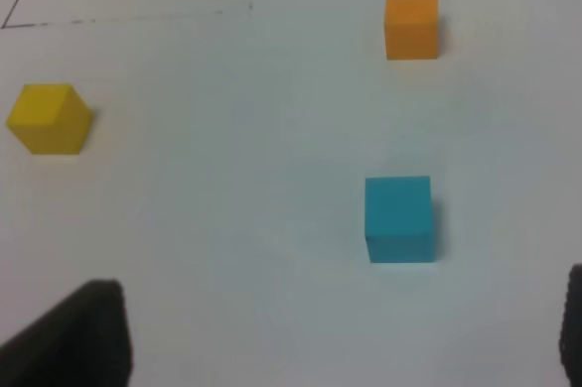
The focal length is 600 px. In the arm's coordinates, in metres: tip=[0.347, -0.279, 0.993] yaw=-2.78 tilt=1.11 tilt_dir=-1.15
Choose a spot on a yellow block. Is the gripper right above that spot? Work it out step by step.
Yellow block: pixel (50, 118)
Spot straight below the gripper: below the image
Error right in the image ≈ -0.211 m
Error up in the image ≈ 0.252 m
Image right, in the arm's axes = (cos(yaw), sin(yaw)) = (cos(-2.78), sin(-2.78)) = (-0.935, -0.354)
Image up, in the arm's axes = (-sin(yaw), cos(yaw)) = (0.354, -0.935)
Move = error right · image right + error up · image up = -0.211 · (-0.935, -0.354) + 0.252 · (0.354, -0.935) = (0.286, -0.161) m
Target = tip + move = (0.347, -0.279) + (0.286, -0.161) = (0.633, -0.440) m
Length of the move = √(0.286² + (-0.161)²) = 0.328 m
Lined up (within 0.02 m)? 0.328 ≥ 0.02, so no
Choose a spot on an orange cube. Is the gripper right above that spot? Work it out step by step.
Orange cube: pixel (411, 17)
Spot straight below the gripper: below the image
Error right in the image ≈ 0.056 m
Error up in the image ≈ 0.319 m
Image right, in the arm's axes = (cos(yaw), sin(yaw)) = (cos(-2.78), sin(-2.78)) = (-0.935, -0.354)
Image up, in the arm's axes = (-sin(yaw), cos(yaw)) = (0.354, -0.935)
Move = error right · image right + error up · image up = 0.056 · (-0.935, -0.354) + 0.319 · (0.354, -0.935) = (0.061, -0.318) m
Target = tip + move = (0.347, -0.279) + (0.061, -0.318) = (0.408, -0.597) m
Length of the move = √(0.061² + (-0.318)²) = 0.324 m
Lined up (within 0.02 m)? 0.324 ≥ 0.02, so no
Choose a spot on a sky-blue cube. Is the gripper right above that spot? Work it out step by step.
Sky-blue cube: pixel (398, 210)
Spot straight below the gripper: below the image
Error right in the image ≈ 0.030 m
Error up in the image ≈ 0.151 m
Image right, in the arm's axes = (cos(yaw), sin(yaw)) = (cos(-2.78), sin(-2.78)) = (-0.935, -0.354)
Image up, in the arm's axes = (-sin(yaw), cos(yaw)) = (0.354, -0.935)
Move = error right · image right + error up · image up = 0.030 · (-0.935, -0.354) + 0.151 · (0.354, -0.935) = (0.025, -0.152) m
Target = tip + move = (0.347, -0.279) + (0.025, -0.152) = (0.372, -0.431) m
Length of the move = √(0.025² + (-0.152)²) = 0.154 m
Lined up (within 0.02 m)? 0.154 ≥ 0.02, so no
